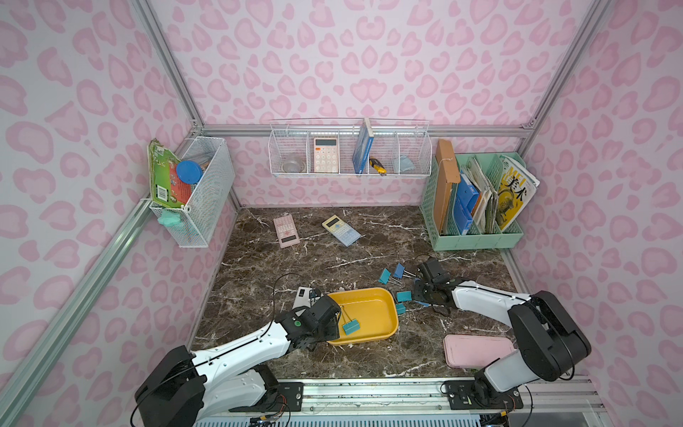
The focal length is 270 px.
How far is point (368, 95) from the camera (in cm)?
90.6
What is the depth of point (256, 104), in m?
0.92
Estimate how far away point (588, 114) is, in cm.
77.0
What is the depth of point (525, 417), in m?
0.70
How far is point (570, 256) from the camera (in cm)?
84.7
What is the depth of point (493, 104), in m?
0.92
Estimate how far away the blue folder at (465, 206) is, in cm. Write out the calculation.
Edge pixels: (460, 234), (470, 179)
Actual size ≈ 20.6 cm
Size in the image = √((470 − 460)² + (234 − 179)²) = 56 px
Distance = focal length × actual size / size in the image = 270 × 20.6 / 56 = 99.3 cm
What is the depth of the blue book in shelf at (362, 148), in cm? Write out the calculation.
Edge pixels: (355, 174), (370, 123)
Actual size ≈ 18.9 cm
Size in the image = √((370 − 355)² + (174 − 123)²) = 53 px
Distance = focal length × actual size / size in the image = 270 × 18.9 / 53 = 96.3 cm
